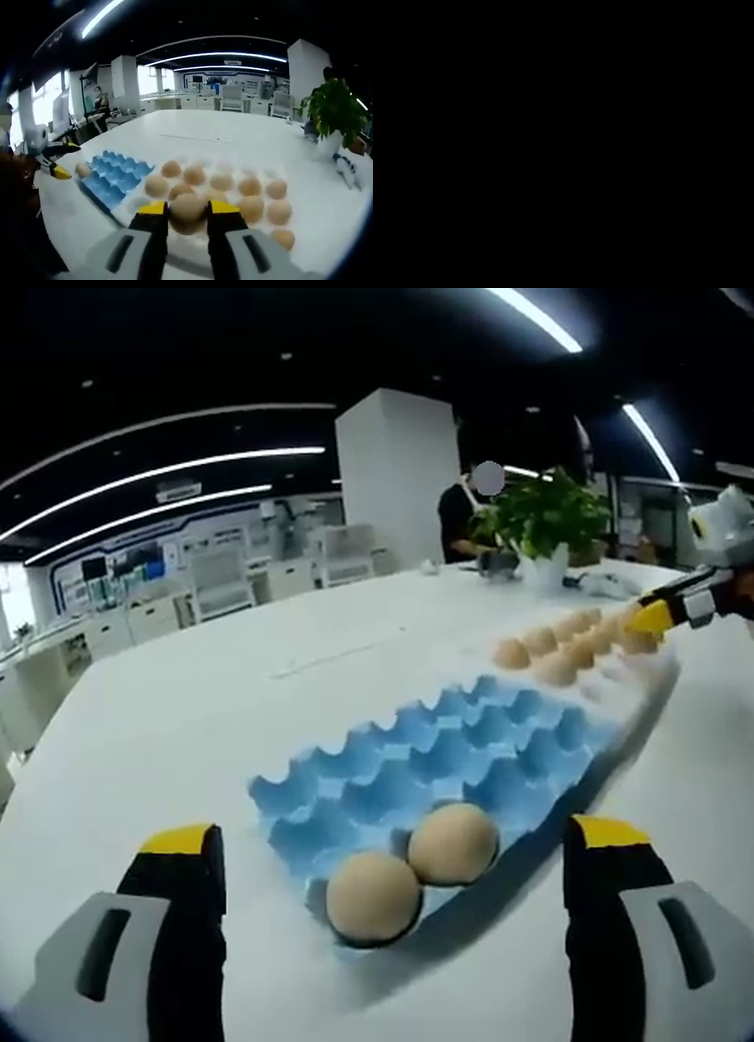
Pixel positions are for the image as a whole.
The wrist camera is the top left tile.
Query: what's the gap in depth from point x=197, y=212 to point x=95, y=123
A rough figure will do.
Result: Just about 5ft.
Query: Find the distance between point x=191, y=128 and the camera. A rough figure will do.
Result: Looks like 2ft.
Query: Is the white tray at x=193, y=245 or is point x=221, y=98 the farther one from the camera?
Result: Point x=221, y=98, by depth.
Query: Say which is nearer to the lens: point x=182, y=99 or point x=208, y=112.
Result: That's point x=208, y=112.
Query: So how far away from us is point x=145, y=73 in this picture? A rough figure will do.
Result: About 16ft.
